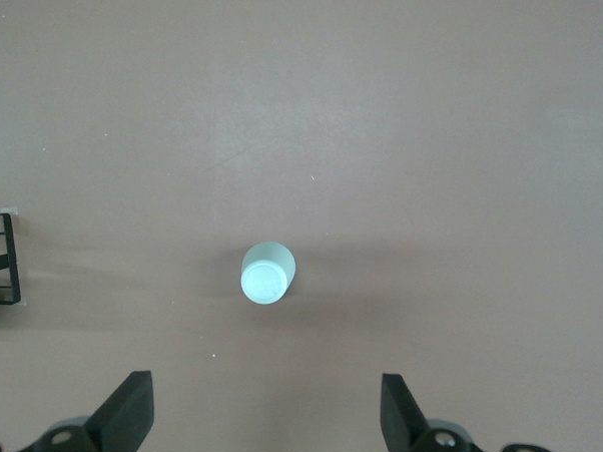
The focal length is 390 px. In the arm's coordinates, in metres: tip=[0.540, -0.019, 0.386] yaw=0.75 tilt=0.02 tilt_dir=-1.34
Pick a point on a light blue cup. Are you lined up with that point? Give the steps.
Light blue cup: pixel (268, 266)
Spot straight below the gripper: (289, 246)
Error right in the picture ≈ -0.024 m
Error up in the picture ≈ -0.009 m
Picture right, in the arm's axes = (cos(yaw), sin(yaw)) = (cos(0.75), sin(0.75)) = (0.732, 0.682)
Picture up, in the arm's axes = (-sin(yaw), cos(yaw)) = (-0.682, 0.732)
Move = error right × picture right + error up × picture up = -0.024 × (0.732, 0.682) + (-0.009) × (-0.682, 0.732) = (-0.011, -0.023) m
Goal = tip + move = (0.540, -0.019) + (-0.011, -0.023) = (0.529, -0.042) m
Length of the move = √((-0.011)² + (-0.023)²) = 0.025 m
Lined up (within 0.02 m)? 0.025 ≥ 0.02, so no
